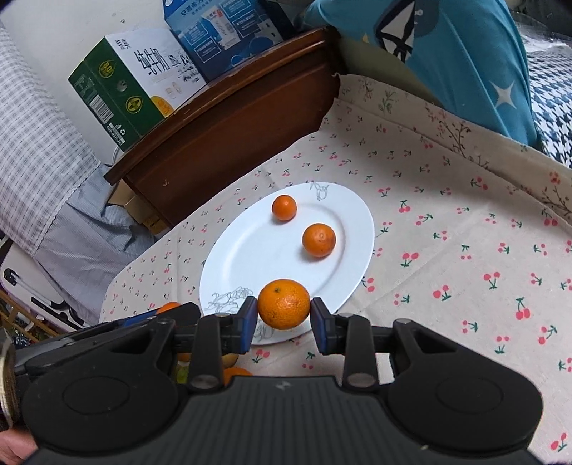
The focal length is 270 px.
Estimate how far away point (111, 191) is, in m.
0.65
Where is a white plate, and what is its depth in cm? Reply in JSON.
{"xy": [261, 249], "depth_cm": 30.8}
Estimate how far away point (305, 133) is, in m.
0.45
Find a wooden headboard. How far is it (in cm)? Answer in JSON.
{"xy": [251, 113], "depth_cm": 41.0}
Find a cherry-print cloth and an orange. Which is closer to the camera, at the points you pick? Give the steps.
Cherry-print cloth: pixel (471, 254), depth ≈ 17.6 cm
Orange: pixel (282, 300), depth ≈ 13.8 cm
Compare the depths: 13.8 < 17.6
Answer: orange
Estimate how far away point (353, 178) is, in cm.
31.8
